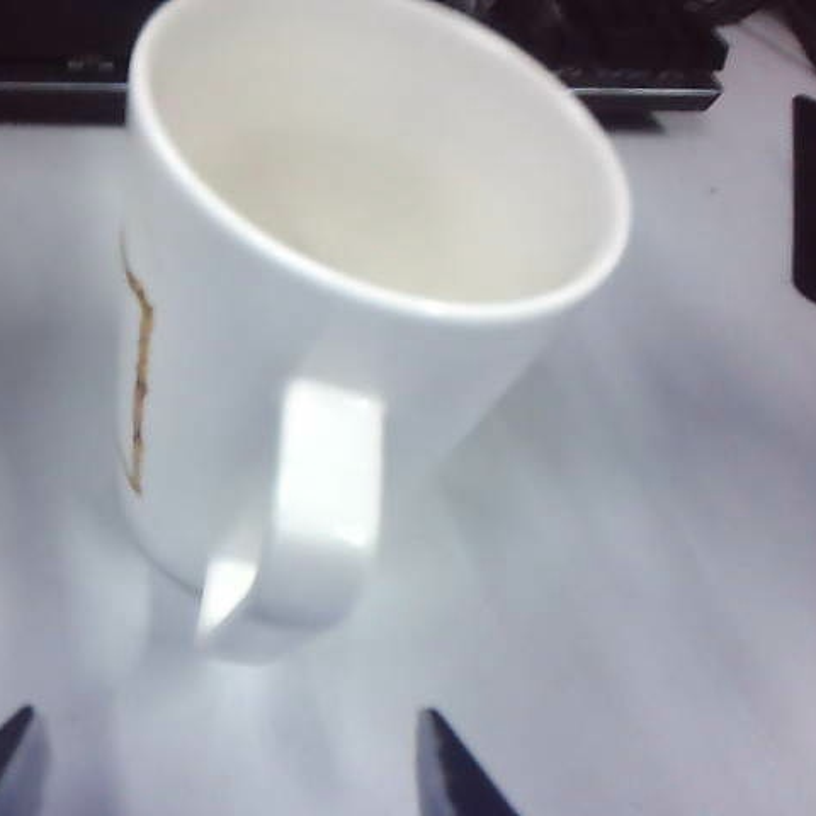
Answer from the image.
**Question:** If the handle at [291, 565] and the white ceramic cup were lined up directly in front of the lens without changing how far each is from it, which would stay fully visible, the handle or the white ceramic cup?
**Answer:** the handle

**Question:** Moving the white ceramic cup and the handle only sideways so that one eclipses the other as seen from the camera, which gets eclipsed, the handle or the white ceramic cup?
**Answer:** the white ceramic cup

